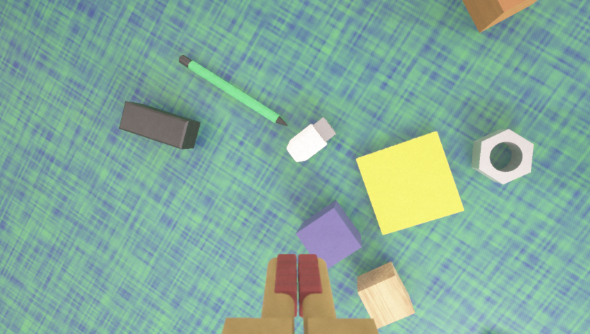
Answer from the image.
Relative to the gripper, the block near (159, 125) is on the left.
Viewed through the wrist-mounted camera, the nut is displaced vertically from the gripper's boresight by 4 centimeters up.
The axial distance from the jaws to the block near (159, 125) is 10 centimeters.
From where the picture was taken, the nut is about 25 centimeters away.
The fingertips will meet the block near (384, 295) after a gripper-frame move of 6 centimeters right, 5 centimeters down and 5 centimeters forward.
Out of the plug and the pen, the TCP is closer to the plug.
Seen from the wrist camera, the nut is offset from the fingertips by 15 centimeters right.
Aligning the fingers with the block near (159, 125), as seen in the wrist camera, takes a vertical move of 6 centimeters up.
